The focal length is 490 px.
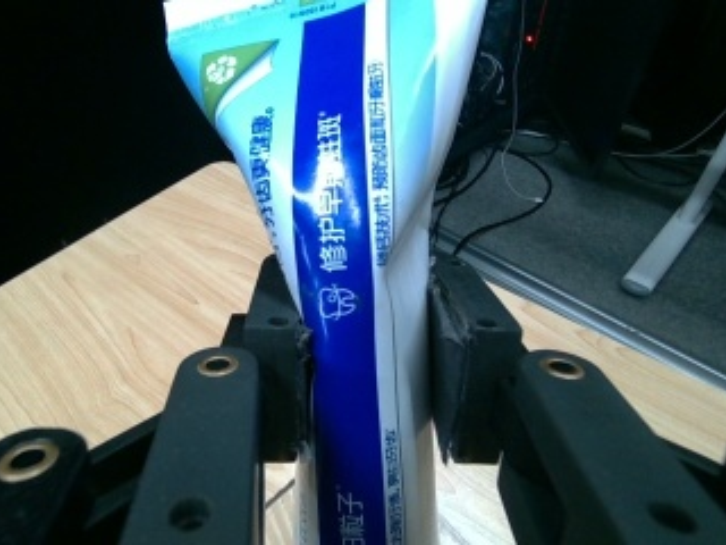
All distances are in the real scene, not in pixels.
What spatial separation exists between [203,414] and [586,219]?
1617 millimetres

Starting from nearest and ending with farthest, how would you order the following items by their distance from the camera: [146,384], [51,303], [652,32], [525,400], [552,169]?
[525,400] < [146,384] < [51,303] < [652,32] < [552,169]

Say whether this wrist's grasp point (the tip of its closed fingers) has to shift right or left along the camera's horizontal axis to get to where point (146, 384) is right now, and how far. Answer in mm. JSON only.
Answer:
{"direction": "left", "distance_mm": 167}

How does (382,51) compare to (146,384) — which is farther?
(146,384)

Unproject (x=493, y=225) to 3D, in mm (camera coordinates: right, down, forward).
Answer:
(383, -138, 1501)

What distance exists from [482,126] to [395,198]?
1776mm

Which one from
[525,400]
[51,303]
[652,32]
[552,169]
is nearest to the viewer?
[525,400]

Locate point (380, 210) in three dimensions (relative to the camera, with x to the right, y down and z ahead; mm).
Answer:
(2, -9, 75)

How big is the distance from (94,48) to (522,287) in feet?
3.60

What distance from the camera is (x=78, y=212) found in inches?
27.63

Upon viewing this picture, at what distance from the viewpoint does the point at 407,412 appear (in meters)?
0.08

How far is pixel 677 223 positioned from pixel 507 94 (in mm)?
693

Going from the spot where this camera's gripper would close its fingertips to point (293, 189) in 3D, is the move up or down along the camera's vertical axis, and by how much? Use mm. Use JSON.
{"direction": "up", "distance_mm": 19}

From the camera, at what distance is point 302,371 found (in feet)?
0.25

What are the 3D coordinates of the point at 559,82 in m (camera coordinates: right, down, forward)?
(0.623, -0.606, 1.627)

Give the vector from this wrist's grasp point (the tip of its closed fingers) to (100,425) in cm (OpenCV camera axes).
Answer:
(-18.9, 10.5, 22.9)

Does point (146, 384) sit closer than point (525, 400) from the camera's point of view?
No

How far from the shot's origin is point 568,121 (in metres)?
1.61

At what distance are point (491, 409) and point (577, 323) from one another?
1.185 ft

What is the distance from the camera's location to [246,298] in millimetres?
431

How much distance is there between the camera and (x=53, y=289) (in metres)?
0.44

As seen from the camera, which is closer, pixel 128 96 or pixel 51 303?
pixel 51 303

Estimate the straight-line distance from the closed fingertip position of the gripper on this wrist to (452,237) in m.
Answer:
1.39

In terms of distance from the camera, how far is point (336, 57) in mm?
76

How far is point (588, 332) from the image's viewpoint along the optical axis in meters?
0.40

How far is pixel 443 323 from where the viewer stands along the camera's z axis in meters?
0.08

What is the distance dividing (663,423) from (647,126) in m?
1.70
